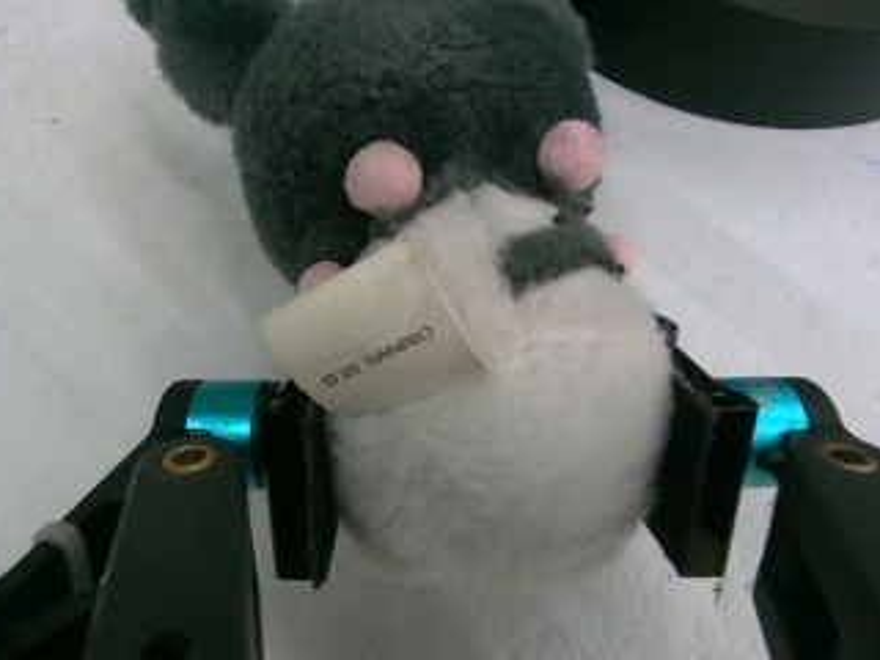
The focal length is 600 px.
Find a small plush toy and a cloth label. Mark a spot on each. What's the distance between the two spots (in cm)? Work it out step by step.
Small plush toy: pixel (452, 276), depth ≈ 6.3 cm
Cloth label: pixel (375, 353), depth ≈ 6.6 cm
Difference across the image ≈ 1.2 cm
Depth difference = 6.6 - 6.3 = 0.3 cm
Distance = √(difference across the image² + depth difference²) = √(1.2² + 0.3²) = 1.2 cm
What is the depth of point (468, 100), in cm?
8.6
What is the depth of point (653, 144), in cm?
14.5
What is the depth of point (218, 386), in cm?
8.2
